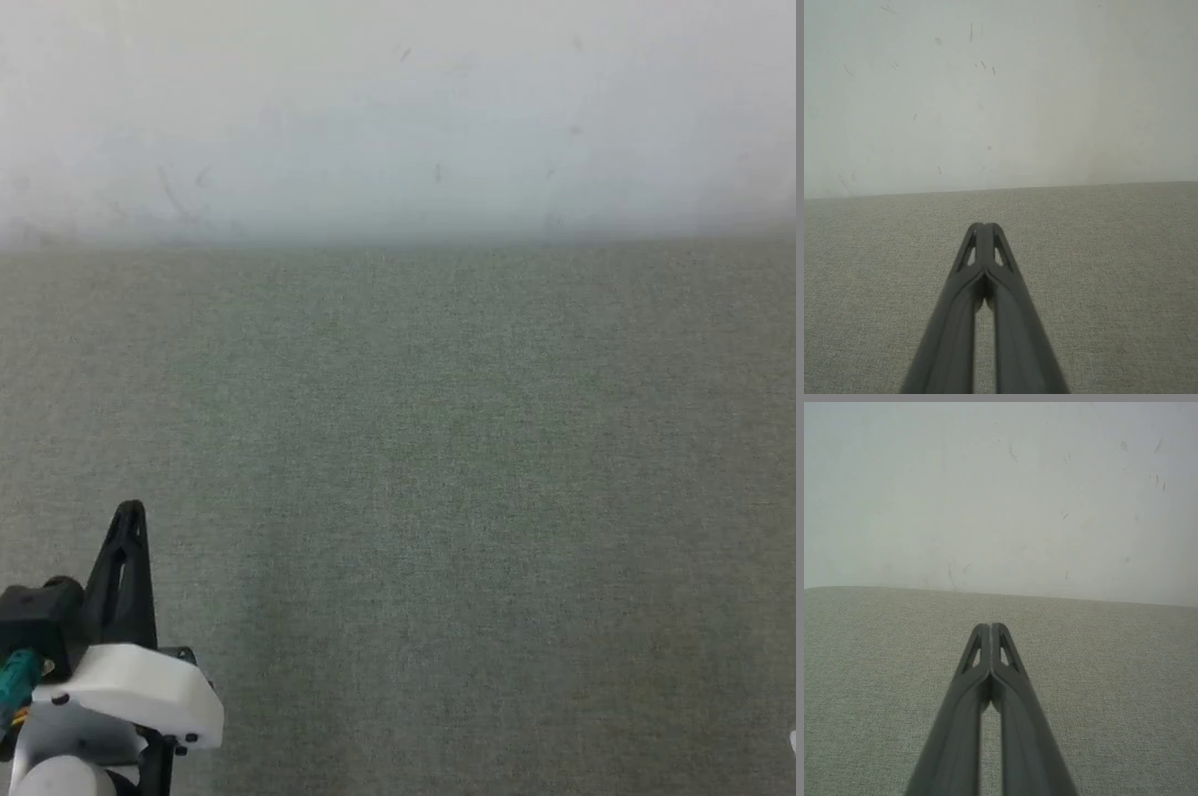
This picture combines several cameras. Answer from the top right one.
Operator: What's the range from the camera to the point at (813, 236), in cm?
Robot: Around 37.6 cm
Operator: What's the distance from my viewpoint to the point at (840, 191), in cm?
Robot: Around 68.3 cm
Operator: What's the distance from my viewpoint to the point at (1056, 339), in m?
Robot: Around 0.223 m
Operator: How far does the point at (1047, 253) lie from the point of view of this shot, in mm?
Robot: Around 311 mm
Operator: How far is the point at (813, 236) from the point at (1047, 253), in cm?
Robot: Around 33.2 cm
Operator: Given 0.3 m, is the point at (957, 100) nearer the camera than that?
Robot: No
